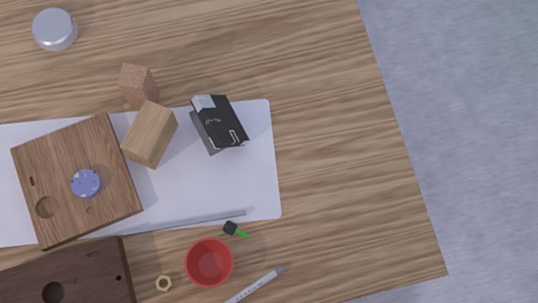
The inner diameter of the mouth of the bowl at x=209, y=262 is 0.077m.
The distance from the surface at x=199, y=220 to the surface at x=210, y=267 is 0.084m.
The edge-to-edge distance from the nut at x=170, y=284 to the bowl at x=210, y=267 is 0.038m.
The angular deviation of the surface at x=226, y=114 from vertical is 44 degrees.
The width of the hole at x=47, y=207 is 0.042m.
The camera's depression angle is 72 degrees.
